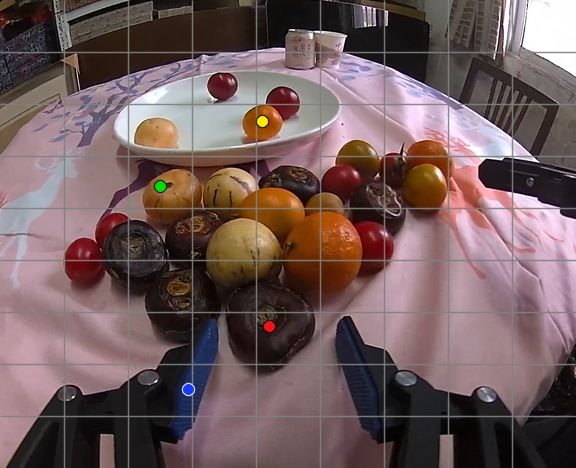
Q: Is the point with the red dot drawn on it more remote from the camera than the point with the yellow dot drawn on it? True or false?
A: False
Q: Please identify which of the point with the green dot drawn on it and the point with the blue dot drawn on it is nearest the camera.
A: The point with the blue dot drawn on it
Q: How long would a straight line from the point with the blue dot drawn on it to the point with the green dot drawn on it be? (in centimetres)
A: About 14.9 centimetres
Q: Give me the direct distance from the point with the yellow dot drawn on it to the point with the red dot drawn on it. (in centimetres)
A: About 18.6 centimetres
